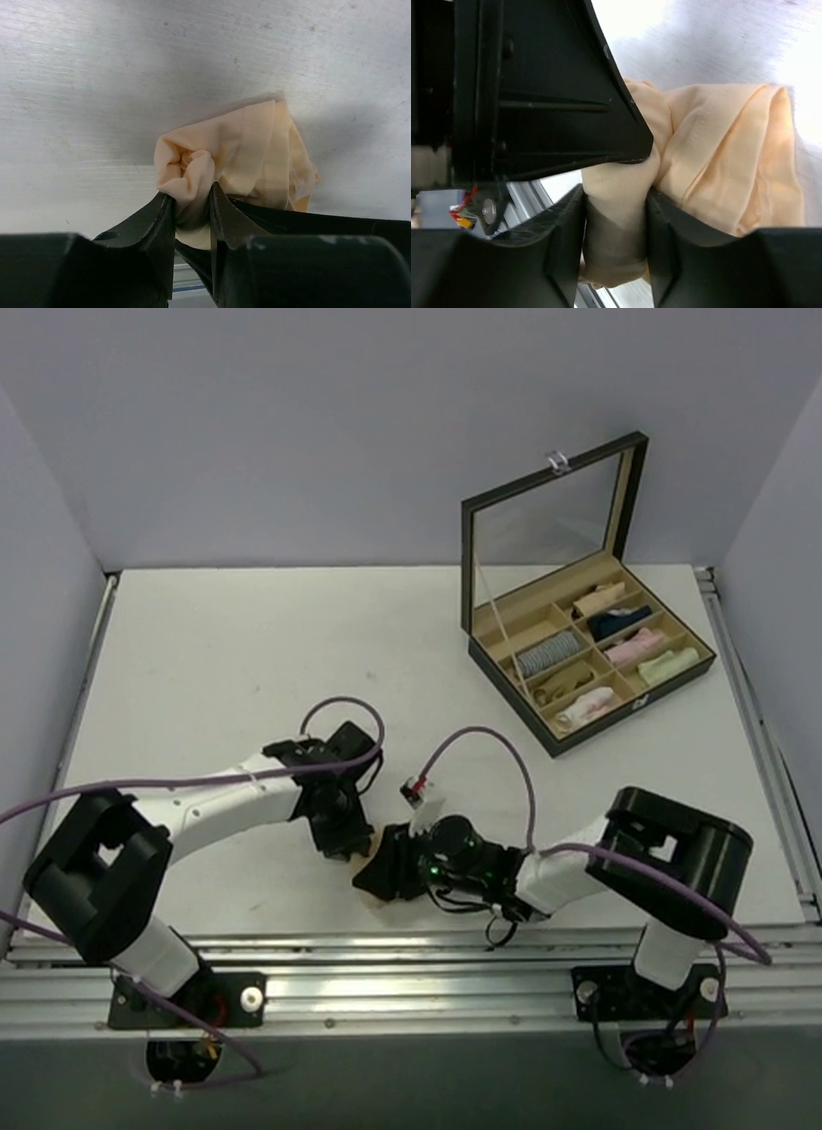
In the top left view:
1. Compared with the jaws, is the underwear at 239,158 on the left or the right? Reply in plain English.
To center on the underwear at 239,158, the arm must translate right.
